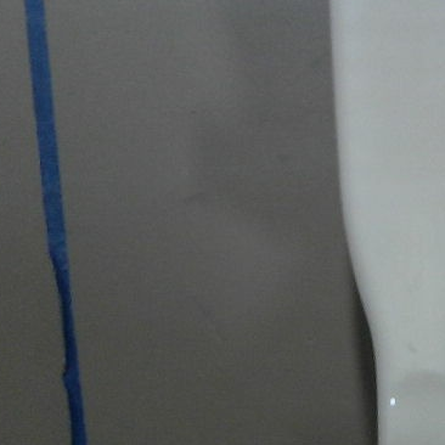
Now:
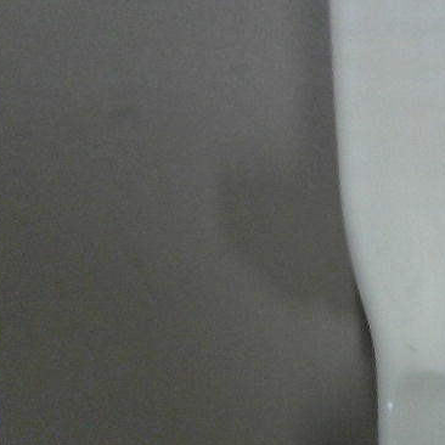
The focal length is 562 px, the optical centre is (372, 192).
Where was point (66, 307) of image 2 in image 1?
[149, 352]
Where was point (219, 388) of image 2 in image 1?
[278, 405]
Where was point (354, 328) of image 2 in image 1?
hidden
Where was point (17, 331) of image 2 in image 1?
[108, 376]
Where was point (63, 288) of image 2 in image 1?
[147, 338]
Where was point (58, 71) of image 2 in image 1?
[139, 168]
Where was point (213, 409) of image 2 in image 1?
[274, 423]
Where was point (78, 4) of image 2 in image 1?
[153, 117]
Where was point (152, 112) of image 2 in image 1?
[215, 194]
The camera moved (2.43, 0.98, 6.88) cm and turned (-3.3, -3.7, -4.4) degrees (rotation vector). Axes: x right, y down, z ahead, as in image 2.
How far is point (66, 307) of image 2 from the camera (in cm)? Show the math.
In image 1: (149, 352)
Lens distortion: small
Without the rotation = (149, 352) rotated by (3.3, 3.7, 4.4) degrees = (183, 299)
Parallax in x = 183 − 66 = 117 px
Pixels from centre = 183 − 372 = -189 px
Depth = (focal length × move right − pixels from centre × move ahead) / parallax = (562 × 2.43 − (-189) × 6.88) / 117 = (1365.66 − (-1300.32)) / 117 = 2665.98 / 117 = 22.8 cm
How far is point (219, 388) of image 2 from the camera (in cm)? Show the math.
In image 1: (278, 405)
Lens distortion: small
Without the rotation = (278, 405) rotated by (3.3, 3.7, 4.4) degrees = (302, 361)
Parallax in x = 302 − 219 = 83 px
Pixels from centre = 302 − 372 = -70 px
Depth = (focal length × move right − pixels from centre × move ahead) / parallax = (562 × 2.43 − (-70) × 6.88) / 83 = (1365.66 − (-481.6)) / 83 = 1847.26 / 83 = 22.3 cm
